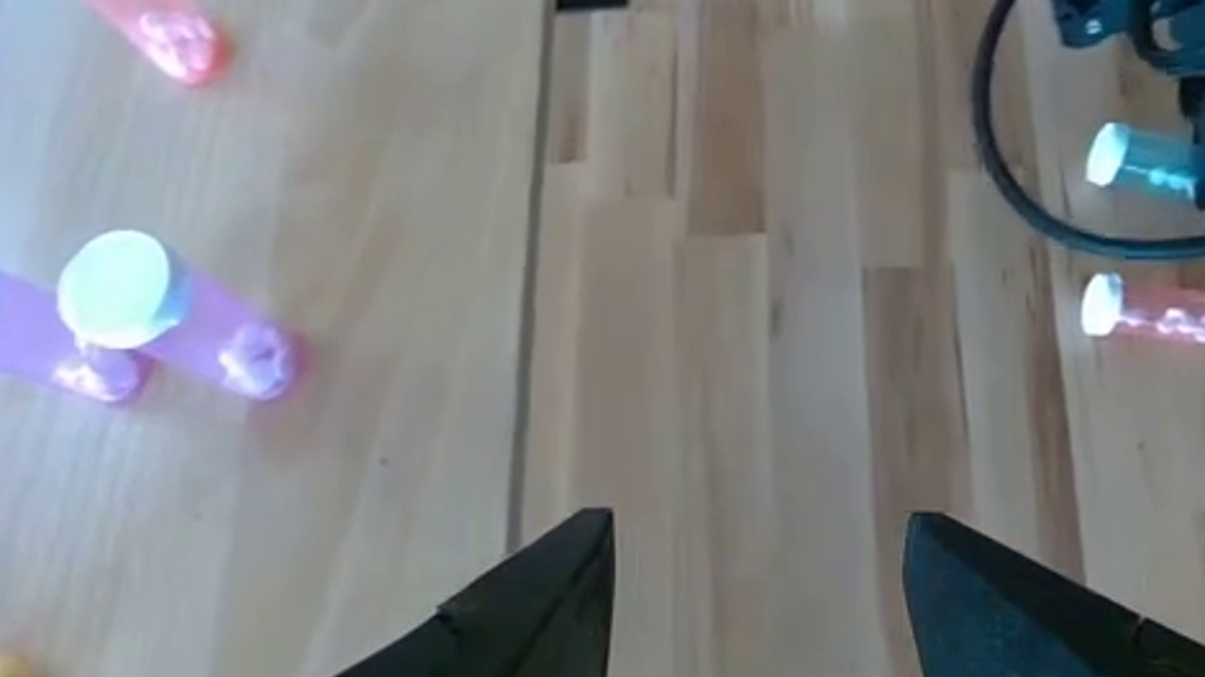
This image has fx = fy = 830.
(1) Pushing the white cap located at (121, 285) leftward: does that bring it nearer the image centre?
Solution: No
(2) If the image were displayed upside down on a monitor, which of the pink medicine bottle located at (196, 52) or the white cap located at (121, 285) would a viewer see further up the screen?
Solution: The white cap
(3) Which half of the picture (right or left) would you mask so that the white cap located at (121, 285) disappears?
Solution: Left
